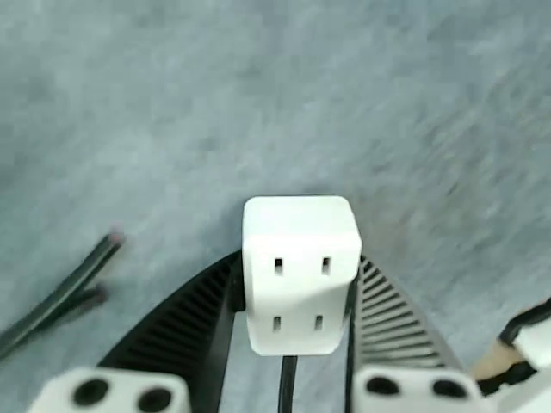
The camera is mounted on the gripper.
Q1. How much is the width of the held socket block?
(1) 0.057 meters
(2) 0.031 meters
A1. 2

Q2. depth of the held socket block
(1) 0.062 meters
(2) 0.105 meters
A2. 2

